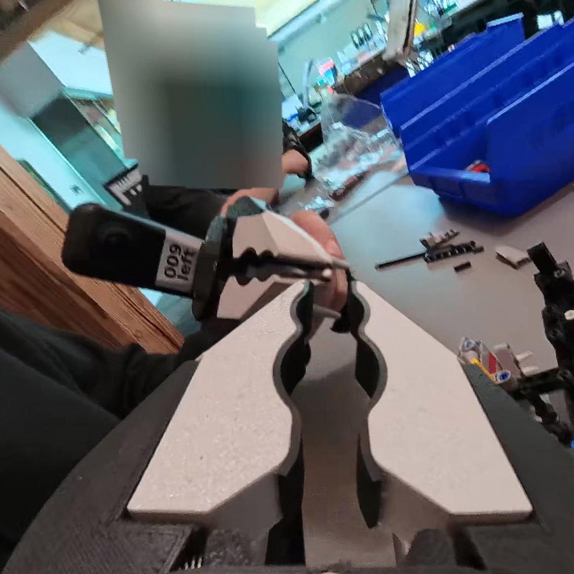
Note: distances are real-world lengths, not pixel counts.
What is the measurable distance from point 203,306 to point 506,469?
0.23 meters

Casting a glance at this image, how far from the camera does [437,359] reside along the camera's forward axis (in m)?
0.09

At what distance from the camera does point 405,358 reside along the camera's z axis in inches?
3.61

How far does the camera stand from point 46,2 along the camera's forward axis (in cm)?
470.7

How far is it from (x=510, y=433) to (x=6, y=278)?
2.802ft

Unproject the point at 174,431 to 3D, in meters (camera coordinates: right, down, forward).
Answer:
(-0.021, 0.028, 0.077)

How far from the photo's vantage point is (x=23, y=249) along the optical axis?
0.73 meters

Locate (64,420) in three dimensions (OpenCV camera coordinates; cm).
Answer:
(-15.6, 9.7, 29.7)

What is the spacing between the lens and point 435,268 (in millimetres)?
407

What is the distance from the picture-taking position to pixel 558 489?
59 millimetres

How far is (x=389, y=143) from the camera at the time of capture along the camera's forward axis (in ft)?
3.05

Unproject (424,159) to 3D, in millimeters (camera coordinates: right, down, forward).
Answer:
(192, -172, 548)

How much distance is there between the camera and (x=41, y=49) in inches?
195.63

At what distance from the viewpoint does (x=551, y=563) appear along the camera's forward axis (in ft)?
0.16
